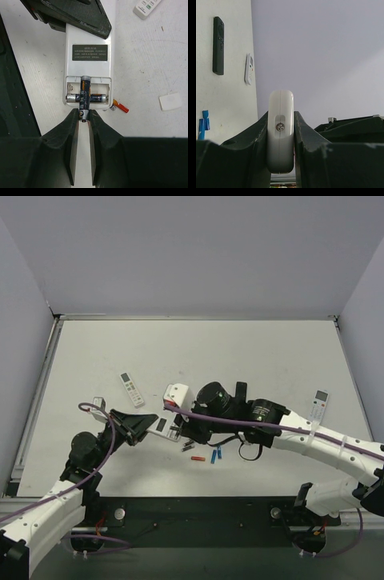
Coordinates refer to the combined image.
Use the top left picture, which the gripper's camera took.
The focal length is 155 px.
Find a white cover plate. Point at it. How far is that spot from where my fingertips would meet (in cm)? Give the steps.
Where the fingertips would meet: pixel (83, 112), depth ~ 14.9 cm
White cover plate: pixel (170, 101), depth ~ 35.1 cm
Forward = object depth - fingertip depth = 35.1 - 14.9 = 20.2 cm
Right of the fingertips ~ 19.5 cm
Down from the fingertips ~ 0.0 cm
Total distance = sqrt(forward**2 + right**2 + down**2) = sqrt(20.2**2 + 19.5**2 + 0.0**2) = 28.1 cm
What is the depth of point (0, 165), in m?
0.030
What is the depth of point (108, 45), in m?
0.159
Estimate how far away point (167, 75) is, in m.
0.355
